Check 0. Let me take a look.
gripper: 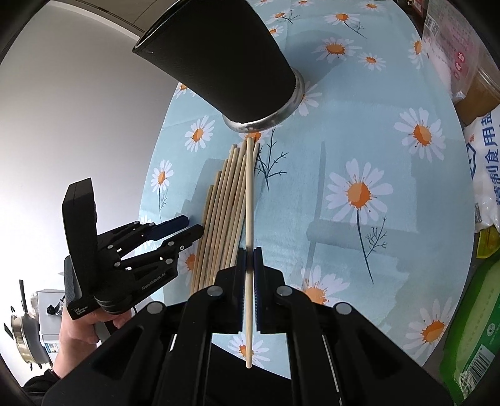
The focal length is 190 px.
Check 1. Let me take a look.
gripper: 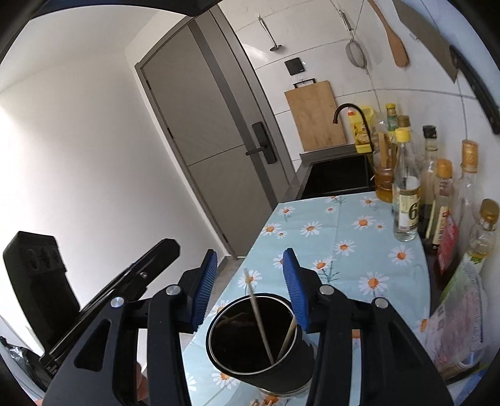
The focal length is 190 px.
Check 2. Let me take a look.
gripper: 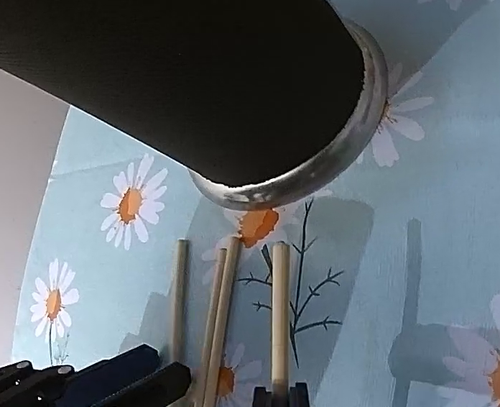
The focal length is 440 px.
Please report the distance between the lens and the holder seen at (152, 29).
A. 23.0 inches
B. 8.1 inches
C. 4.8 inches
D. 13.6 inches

C

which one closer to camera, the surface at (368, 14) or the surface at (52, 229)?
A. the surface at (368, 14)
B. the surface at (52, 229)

A

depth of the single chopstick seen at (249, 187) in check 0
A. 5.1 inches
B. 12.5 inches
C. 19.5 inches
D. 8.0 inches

A

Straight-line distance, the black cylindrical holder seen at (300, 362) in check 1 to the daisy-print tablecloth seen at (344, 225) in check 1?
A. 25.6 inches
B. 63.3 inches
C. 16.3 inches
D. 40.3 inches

C

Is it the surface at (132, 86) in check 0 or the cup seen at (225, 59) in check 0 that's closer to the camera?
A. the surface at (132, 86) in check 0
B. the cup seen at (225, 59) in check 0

B

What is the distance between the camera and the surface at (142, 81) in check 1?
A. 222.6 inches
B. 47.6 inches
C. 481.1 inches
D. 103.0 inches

B

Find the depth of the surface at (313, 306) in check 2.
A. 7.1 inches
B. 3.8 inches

A

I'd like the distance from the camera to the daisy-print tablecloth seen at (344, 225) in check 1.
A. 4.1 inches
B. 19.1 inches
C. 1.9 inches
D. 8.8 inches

B

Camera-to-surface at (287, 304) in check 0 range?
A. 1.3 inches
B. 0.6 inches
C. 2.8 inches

C

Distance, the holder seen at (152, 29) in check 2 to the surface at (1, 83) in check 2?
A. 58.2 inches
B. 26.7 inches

A

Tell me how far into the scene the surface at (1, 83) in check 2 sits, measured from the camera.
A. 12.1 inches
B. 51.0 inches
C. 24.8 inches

B

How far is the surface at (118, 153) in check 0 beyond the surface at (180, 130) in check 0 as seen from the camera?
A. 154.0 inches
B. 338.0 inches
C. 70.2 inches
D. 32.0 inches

D

